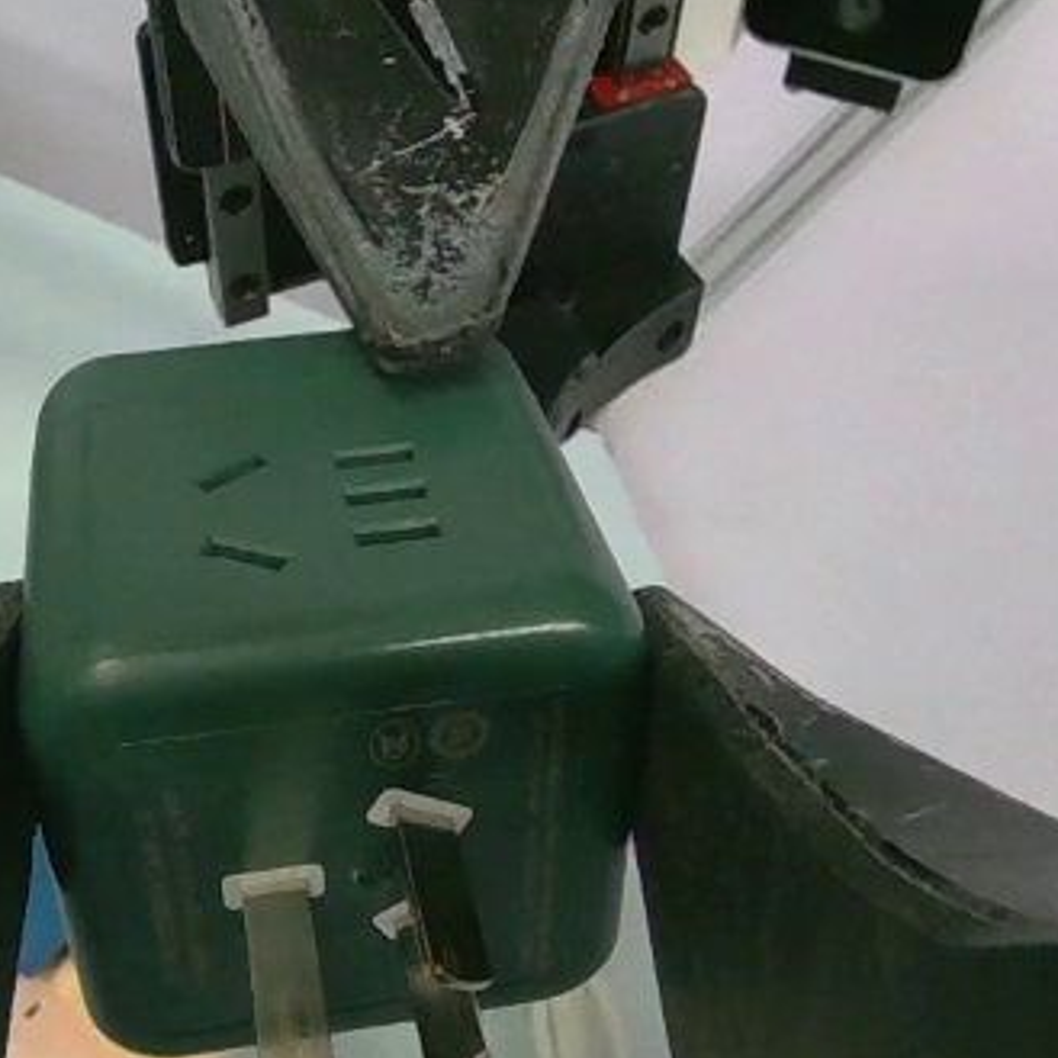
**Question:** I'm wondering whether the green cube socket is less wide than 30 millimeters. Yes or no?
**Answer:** no

